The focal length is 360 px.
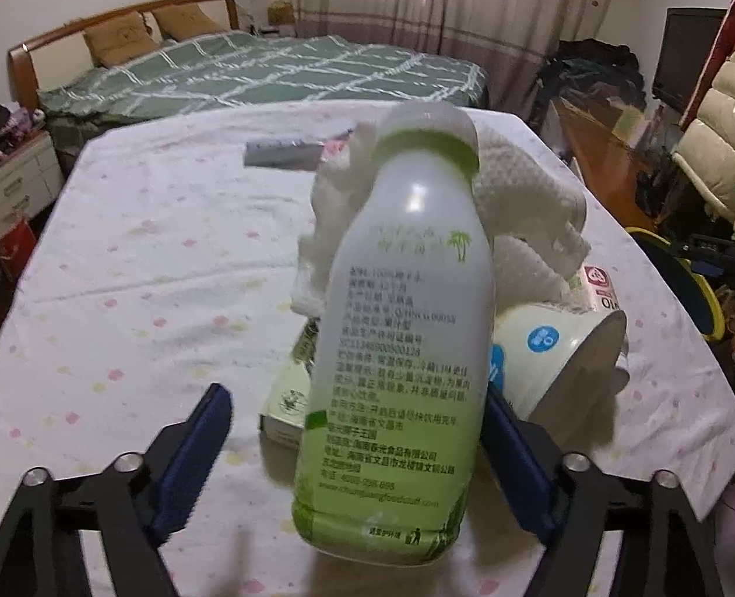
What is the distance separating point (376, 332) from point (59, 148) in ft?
6.626

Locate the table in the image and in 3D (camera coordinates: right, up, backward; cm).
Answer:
(129, 275), at (-17.1, 1.7, -21.8)

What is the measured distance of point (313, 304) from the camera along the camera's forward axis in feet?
0.526

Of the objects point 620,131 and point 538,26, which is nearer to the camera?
point 620,131

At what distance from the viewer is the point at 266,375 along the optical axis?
0.182 meters

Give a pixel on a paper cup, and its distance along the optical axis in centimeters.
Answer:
(554, 356), 11.5 centimeters

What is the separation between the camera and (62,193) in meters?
0.284

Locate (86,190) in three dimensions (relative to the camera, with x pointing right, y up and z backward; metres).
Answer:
(-0.301, 0.117, -0.286)

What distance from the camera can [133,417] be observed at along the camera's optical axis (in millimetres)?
152

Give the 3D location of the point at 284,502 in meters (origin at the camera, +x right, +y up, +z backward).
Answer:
(-0.036, -0.092, -0.139)

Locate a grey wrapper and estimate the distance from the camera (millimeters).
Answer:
(283, 153), 331 millimeters

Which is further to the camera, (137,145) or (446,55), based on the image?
(446,55)

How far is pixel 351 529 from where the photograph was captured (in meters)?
0.080

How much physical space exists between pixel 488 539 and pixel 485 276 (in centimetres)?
12.7

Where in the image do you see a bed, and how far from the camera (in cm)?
[256, 70], 131.7 cm

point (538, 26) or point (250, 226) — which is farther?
point (538, 26)

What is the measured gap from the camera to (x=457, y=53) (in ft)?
7.885

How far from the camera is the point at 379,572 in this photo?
0.399 feet

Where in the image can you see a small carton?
(292, 398)

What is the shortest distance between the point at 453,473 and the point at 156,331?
186mm

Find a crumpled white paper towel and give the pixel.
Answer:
[520,217]

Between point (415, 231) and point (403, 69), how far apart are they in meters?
1.782

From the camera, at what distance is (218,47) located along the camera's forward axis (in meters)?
1.740
